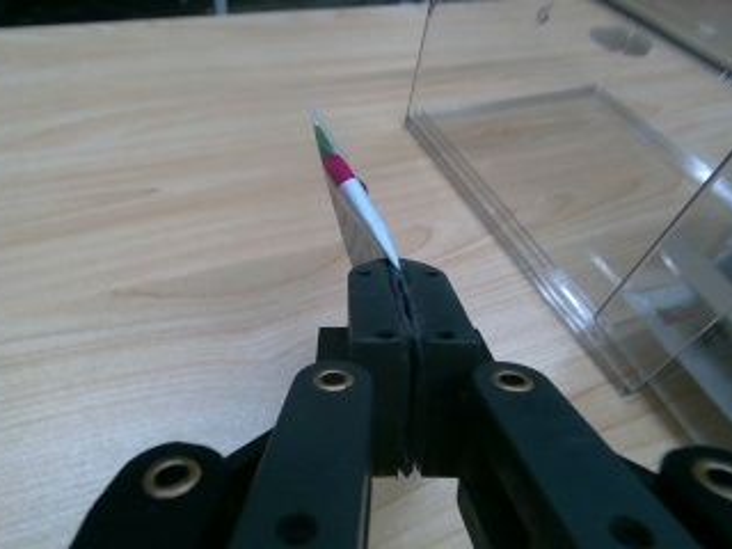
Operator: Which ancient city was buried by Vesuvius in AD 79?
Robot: Pompeii was buried by the eruption of Vesuvius in AD 79.
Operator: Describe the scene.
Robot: A black gripper with brass-coloured pivots reaches over a surface with a light wood grain. Its closed jaws hold a thin, mostly white item with green and magenta markings. A clear, see-through container stands on the right.
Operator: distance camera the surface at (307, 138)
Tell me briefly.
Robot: It's about 270 mm away.
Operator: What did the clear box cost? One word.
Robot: Unknown
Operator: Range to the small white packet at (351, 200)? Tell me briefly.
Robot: Looks like 148 mm.
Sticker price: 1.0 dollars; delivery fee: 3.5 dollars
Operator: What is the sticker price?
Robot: 1.0 dollars
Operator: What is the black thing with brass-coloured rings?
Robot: It is a robotic gripper with two jaws.
